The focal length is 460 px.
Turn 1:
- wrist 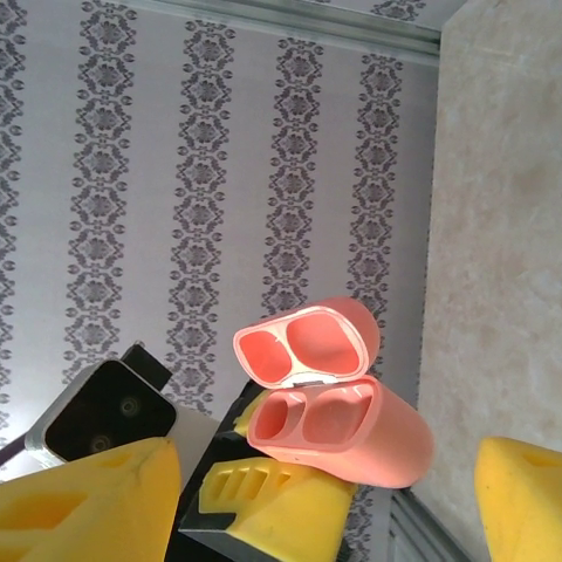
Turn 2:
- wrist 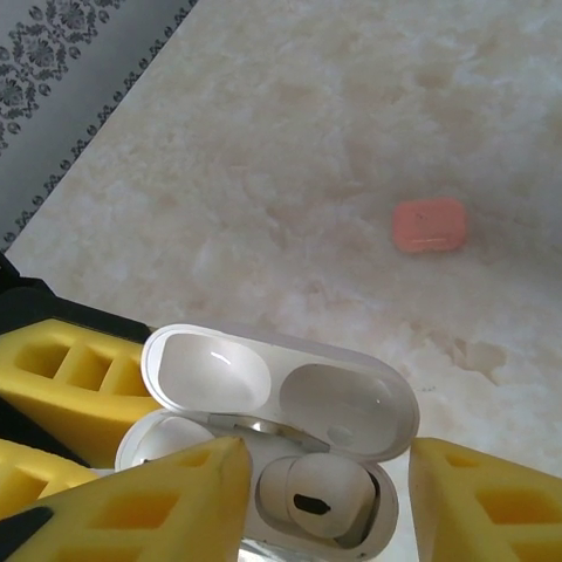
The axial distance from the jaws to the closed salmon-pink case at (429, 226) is 28.8 centimeters.
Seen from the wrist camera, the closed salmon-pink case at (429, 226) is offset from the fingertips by 8.5 centimeters to the right.
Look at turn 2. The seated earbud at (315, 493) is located 0.7 centimeters from the end effector's fingertips.
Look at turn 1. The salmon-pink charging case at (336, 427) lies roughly 2.9 centimeters from the fingertips.
